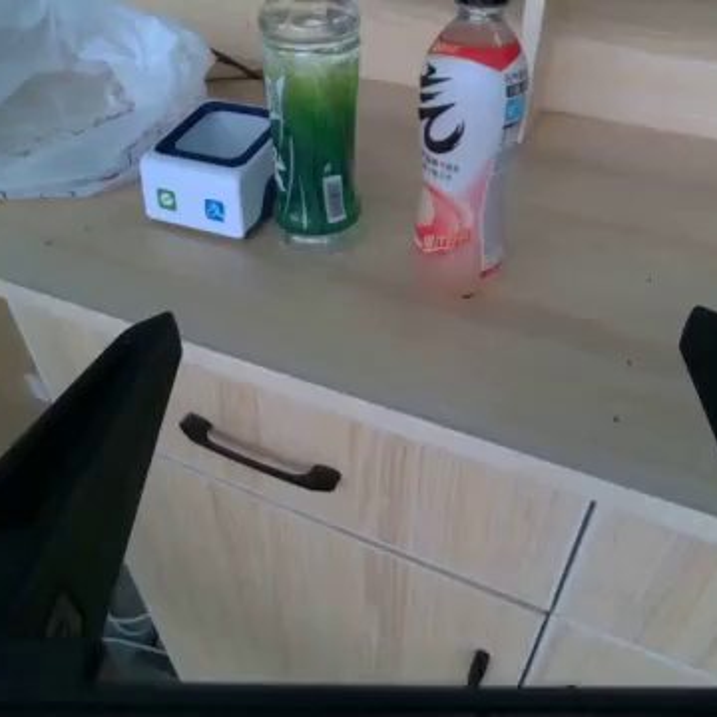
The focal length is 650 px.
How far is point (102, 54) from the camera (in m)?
0.734
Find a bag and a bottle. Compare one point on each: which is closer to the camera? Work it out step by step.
Bag: at (52, 86), depth ≈ 74.4 cm
Bottle: at (473, 110), depth ≈ 37.7 cm
Compare the depths: 37.7 < 74.4
Closer to the camera: bottle
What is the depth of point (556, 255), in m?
0.529
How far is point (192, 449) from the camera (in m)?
0.535
